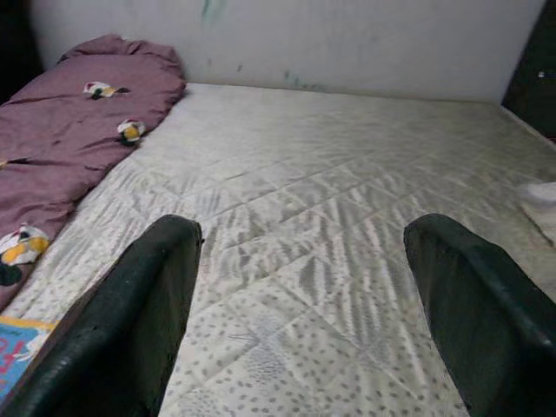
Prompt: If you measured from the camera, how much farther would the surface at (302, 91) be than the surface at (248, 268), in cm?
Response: 77.7

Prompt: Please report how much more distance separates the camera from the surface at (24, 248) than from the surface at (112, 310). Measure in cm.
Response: 53.1

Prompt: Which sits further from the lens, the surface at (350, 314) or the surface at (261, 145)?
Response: surface at (261, 145)

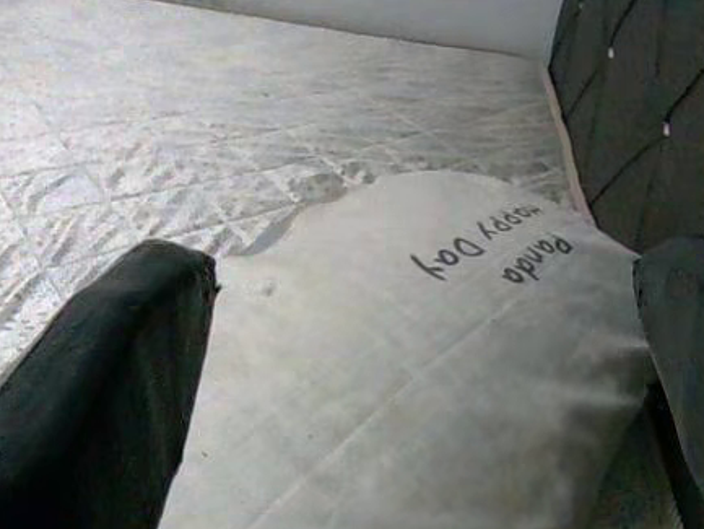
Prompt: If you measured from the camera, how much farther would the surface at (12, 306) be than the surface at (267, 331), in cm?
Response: 23.6

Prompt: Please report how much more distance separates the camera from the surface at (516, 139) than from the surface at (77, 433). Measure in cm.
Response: 94.0

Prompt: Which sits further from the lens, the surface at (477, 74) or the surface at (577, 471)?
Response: surface at (477, 74)

